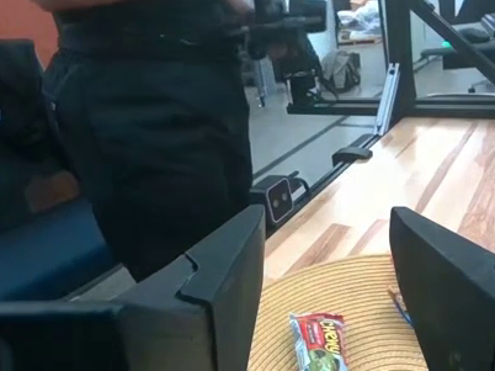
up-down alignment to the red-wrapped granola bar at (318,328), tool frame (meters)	down by 0.163
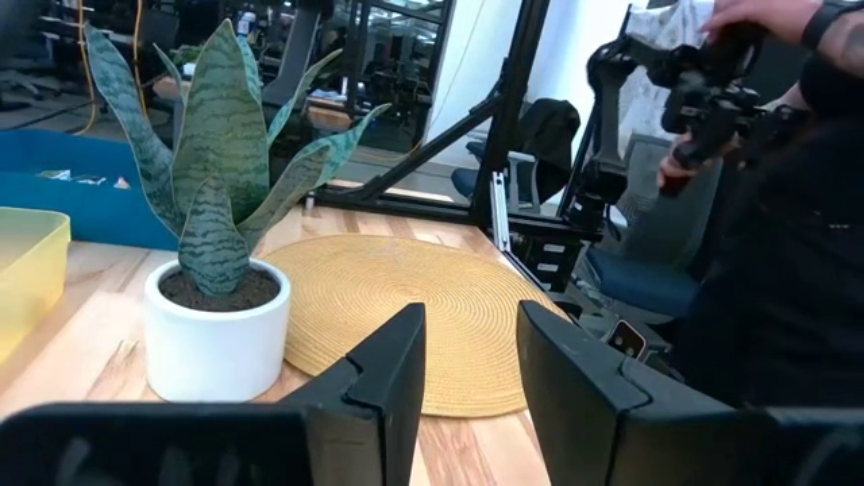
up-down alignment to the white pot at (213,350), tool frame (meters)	down by 0.104
